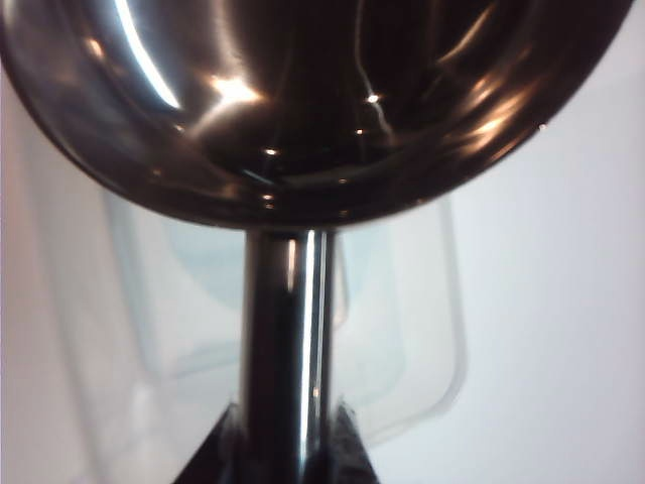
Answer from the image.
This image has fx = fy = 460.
(1) How much distance separates the camera from the spot at (19,162) (inches)?
Solution: The spot at (19,162) is at a depth of 8.7 inches.
(2) How much distance separates the camera from the spot at (500,435) (inches)?
Solution: The spot at (500,435) is at a depth of 12.8 inches.
(3) How much distance separates the camera from the spot at (494,436) (inches)?
Solution: The spot at (494,436) is at a depth of 12.7 inches.
(4) How much distance separates the camera from the spot at (340,443) (inches)?
Solution: The spot at (340,443) is at a depth of 3.4 inches.
(5) How much distance separates the camera from the spot at (257,311) (inches)?
Solution: The spot at (257,311) is at a depth of 3.6 inches.
